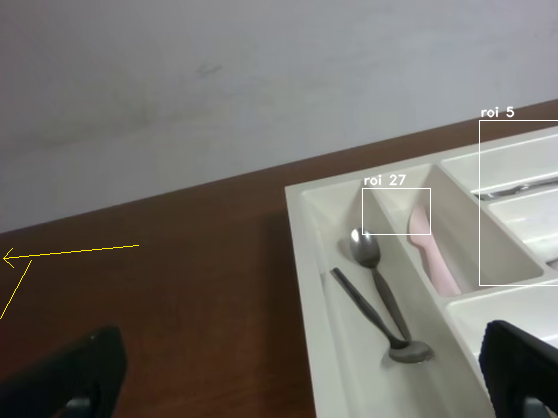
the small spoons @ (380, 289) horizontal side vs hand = right
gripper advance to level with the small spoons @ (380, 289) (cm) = 21
